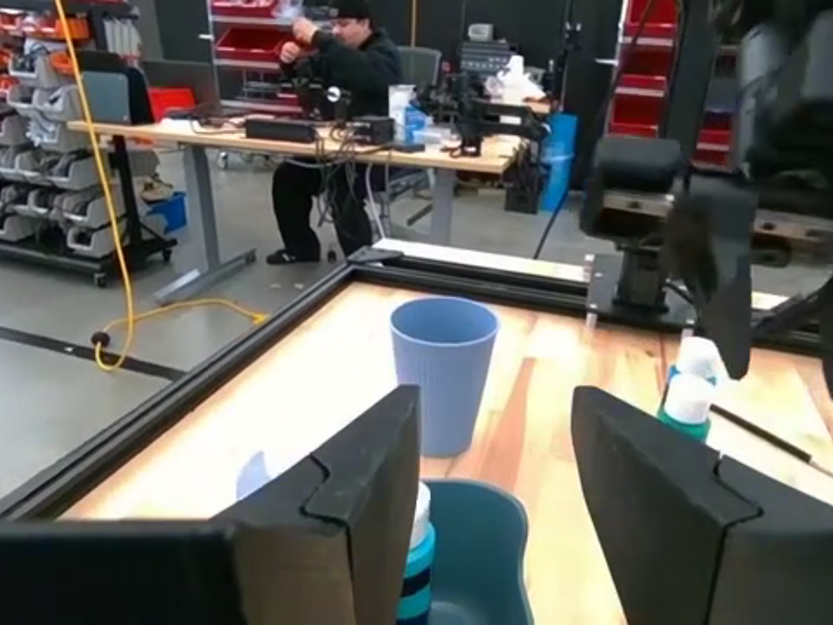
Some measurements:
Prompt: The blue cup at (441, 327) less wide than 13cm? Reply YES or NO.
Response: YES

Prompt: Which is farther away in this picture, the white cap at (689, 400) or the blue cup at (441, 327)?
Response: blue cup

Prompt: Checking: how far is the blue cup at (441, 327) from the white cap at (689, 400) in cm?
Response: 18.6

